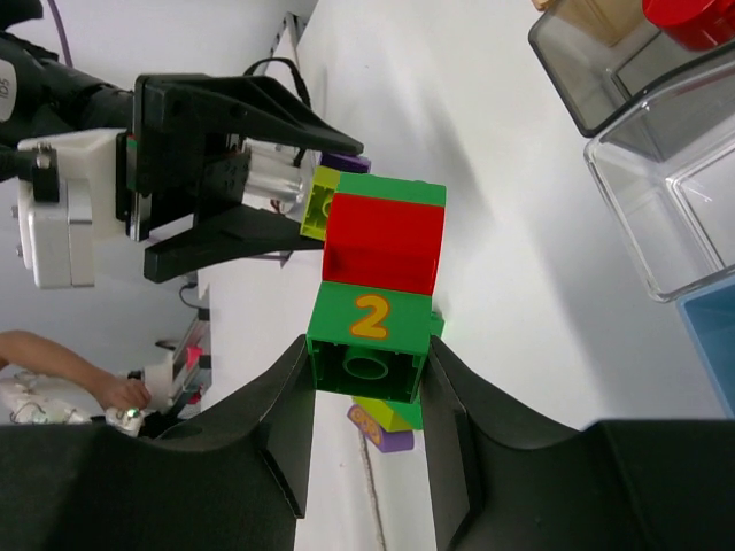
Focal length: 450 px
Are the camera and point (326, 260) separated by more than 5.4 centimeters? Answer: Yes.
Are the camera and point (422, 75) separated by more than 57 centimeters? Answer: No.
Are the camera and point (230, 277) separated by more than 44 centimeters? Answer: Yes.
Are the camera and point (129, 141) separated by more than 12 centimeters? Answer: Yes.
